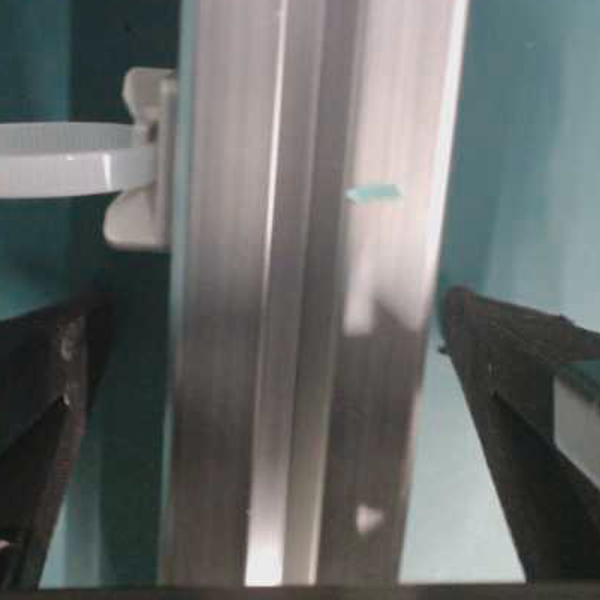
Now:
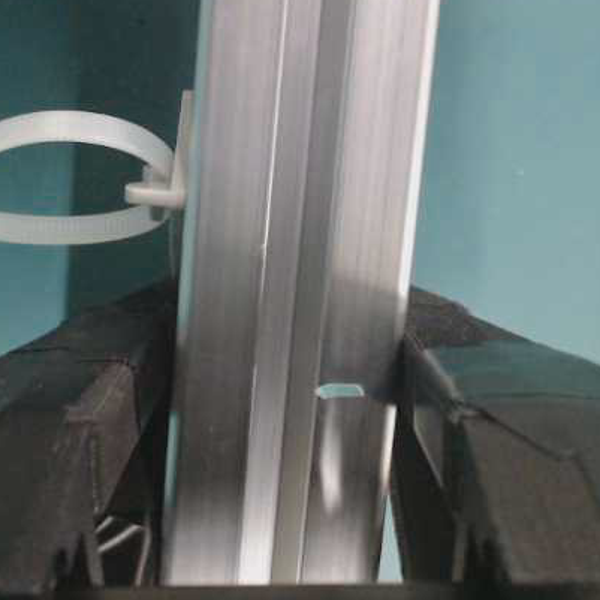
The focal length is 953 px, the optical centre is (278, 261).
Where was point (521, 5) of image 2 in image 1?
out of view
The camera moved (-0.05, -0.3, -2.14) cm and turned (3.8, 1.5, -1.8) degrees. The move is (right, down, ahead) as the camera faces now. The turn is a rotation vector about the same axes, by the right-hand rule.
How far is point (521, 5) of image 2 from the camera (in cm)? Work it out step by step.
Same point in image 1: out of view, so can't triangulate
Estimated depth ~ 17.4 cm
